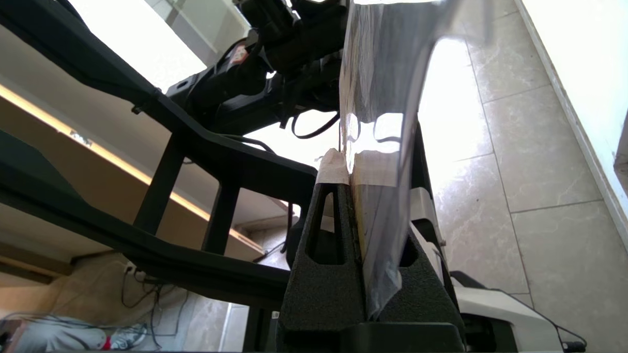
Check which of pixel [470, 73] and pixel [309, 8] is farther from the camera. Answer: pixel [470, 73]
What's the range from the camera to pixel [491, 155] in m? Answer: about 1.48m
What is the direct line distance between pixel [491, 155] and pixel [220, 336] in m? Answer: about 1.48m
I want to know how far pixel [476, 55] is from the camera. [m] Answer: about 1.88m
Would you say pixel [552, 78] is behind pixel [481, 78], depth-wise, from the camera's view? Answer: no
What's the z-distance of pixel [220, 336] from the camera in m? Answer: about 1.57m
